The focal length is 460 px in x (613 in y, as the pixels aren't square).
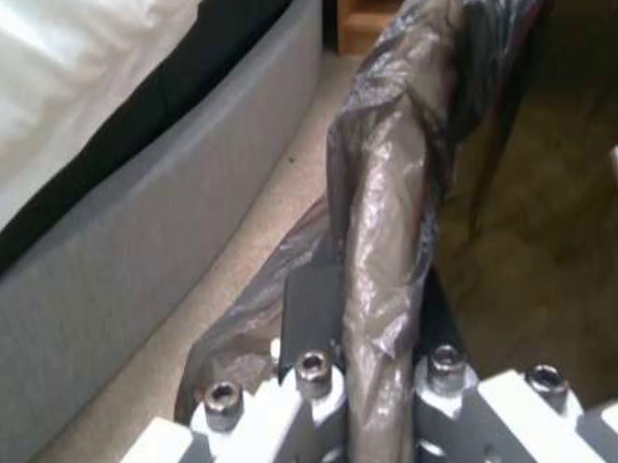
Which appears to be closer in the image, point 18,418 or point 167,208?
point 18,418

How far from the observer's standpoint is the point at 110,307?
621 millimetres

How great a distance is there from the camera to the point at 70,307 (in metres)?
0.564

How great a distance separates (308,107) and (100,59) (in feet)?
2.243

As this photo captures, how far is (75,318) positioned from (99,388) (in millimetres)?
97

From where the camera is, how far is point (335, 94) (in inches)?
46.54

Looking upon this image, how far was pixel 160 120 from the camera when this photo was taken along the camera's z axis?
2.290 feet

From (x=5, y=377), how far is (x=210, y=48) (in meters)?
0.476

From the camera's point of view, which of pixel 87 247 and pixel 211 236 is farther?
pixel 211 236

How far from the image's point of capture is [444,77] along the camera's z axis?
0.399ft

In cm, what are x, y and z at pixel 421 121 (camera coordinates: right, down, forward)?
(2.9, -2.1, 11.7)

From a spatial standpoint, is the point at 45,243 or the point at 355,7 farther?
the point at 355,7

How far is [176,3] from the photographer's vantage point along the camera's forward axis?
2.017ft

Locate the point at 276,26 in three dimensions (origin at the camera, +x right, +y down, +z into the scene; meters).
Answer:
(-0.066, -0.324, 0.977)

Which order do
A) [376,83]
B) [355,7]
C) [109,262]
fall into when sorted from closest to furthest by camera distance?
1. [376,83]
2. [109,262]
3. [355,7]

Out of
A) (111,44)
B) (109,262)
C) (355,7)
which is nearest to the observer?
(111,44)

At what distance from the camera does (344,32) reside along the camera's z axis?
4.393 feet

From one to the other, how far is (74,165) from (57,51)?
0.447 feet

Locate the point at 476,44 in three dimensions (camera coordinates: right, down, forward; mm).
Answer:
(46, -38, 126)

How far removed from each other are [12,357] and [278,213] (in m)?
0.462

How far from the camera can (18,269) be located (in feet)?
1.649

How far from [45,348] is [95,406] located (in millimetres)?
93

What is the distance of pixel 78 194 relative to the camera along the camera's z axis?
22.65 inches
